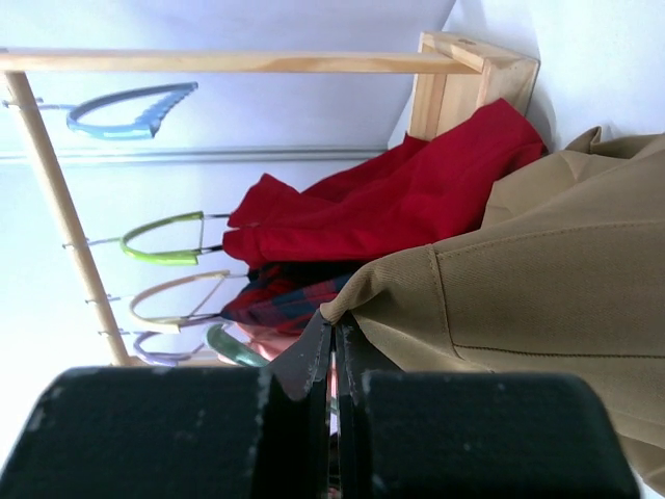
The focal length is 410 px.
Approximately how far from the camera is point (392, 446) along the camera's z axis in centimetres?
3.4

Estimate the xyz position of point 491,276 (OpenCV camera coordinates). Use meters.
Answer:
(0.057, 0.003, 0.147)

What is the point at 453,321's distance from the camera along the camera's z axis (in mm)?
150

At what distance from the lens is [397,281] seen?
146 mm

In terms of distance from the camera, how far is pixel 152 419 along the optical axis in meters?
0.04

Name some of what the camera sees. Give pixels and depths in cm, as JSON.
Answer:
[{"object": "skirt", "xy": [540, 282], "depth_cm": 14.6}]

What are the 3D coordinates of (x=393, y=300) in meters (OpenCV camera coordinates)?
(0.022, 0.012, 0.149)

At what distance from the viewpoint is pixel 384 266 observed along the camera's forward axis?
145 mm

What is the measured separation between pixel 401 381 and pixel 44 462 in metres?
0.03

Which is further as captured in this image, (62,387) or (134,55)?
(134,55)

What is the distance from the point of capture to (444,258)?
0.480 ft

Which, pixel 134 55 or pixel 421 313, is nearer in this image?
pixel 421 313

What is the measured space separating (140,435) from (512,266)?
0.456ft

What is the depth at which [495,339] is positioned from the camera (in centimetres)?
15.0

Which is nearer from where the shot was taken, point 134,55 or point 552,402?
point 552,402

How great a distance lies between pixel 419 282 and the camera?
14.6cm
